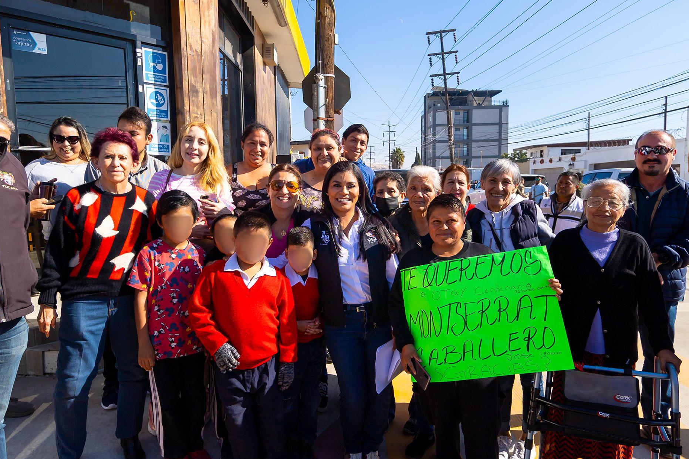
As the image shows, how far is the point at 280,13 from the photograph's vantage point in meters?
10.4

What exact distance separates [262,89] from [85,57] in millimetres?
6176

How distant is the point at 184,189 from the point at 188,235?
591 millimetres

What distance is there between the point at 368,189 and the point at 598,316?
155 cm

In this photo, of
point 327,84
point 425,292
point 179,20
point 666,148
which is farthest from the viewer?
point 327,84

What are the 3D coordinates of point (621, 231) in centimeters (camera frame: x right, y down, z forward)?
(153, 1, 278)

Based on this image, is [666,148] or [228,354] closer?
[228,354]

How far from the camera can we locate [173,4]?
223 inches

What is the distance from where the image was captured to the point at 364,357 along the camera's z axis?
121 inches

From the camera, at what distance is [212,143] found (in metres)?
3.60

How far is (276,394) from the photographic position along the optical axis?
9.36ft

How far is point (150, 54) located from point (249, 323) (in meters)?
4.36

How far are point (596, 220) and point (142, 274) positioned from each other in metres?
2.57

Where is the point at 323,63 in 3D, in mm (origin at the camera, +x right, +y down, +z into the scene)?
(-300, -2337, 6930)

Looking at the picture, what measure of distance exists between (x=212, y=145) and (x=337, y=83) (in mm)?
4369

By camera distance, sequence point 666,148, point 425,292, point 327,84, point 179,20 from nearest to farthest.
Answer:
point 425,292
point 666,148
point 179,20
point 327,84

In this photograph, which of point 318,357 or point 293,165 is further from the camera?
point 293,165

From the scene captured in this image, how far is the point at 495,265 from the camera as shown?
8.53 feet

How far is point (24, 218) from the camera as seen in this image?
95.9 inches

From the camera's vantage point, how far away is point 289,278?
302cm

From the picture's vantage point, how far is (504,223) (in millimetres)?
3588

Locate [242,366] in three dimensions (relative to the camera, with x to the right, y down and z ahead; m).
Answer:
(-0.57, 0.76, 2.74)
